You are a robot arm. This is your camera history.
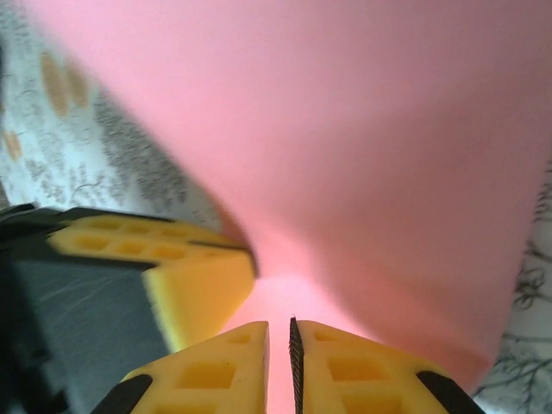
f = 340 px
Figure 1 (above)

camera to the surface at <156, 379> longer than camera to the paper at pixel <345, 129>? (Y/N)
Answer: N
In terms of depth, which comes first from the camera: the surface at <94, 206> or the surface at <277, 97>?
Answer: surface at <277, 97>
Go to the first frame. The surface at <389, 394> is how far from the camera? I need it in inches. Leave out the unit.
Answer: 2.3
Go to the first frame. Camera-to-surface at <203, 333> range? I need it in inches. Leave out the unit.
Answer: 4.1
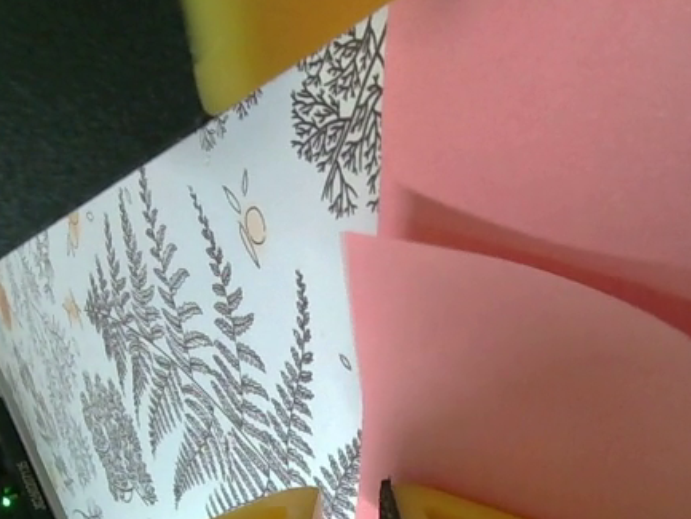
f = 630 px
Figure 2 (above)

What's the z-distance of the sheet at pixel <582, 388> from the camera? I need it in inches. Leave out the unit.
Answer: 2.7
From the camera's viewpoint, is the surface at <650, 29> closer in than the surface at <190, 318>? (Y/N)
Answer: Y
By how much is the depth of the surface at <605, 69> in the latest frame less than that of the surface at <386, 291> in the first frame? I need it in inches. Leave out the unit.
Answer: 1.1
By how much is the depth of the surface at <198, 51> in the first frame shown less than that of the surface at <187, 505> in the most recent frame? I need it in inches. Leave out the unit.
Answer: 2.7
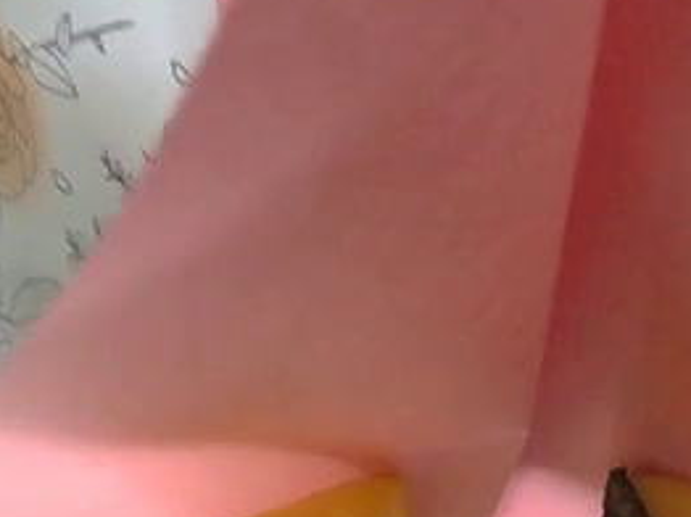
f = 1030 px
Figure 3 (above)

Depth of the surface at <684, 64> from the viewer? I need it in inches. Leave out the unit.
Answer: 2.9
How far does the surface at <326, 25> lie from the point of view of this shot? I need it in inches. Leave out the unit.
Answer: 3.1
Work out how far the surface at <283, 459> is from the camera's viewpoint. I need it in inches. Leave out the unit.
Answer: 3.9
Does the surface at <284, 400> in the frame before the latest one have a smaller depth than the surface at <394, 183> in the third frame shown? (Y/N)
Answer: N
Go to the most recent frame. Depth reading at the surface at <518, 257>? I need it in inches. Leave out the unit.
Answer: 3.4
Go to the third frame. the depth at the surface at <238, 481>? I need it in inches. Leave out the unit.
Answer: 4.0
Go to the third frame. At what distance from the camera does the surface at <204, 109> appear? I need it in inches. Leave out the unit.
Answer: 3.4
